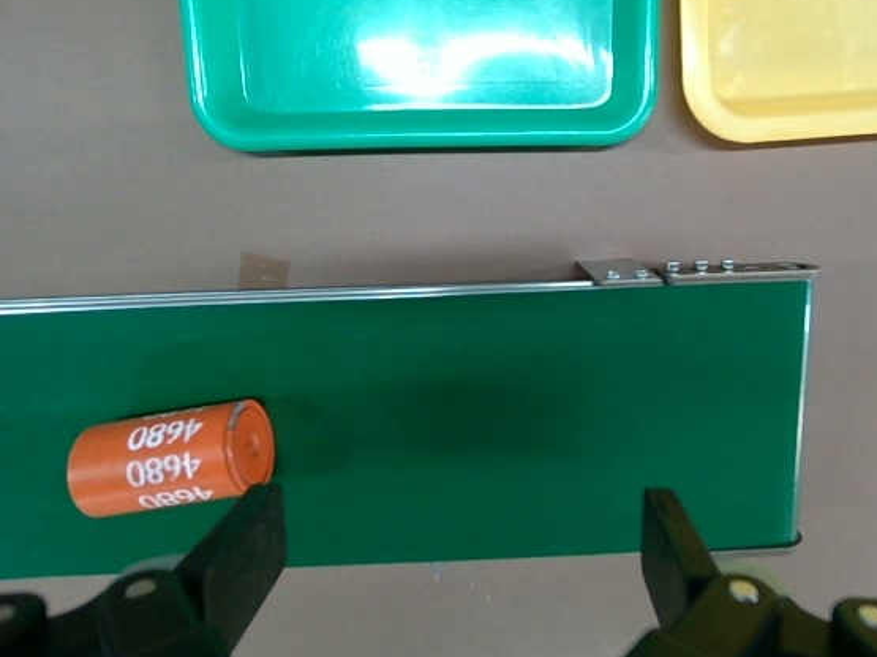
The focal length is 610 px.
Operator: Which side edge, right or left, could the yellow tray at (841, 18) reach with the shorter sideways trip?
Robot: right
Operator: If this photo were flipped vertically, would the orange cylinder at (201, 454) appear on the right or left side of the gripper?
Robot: left
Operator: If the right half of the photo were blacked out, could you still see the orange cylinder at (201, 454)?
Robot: yes
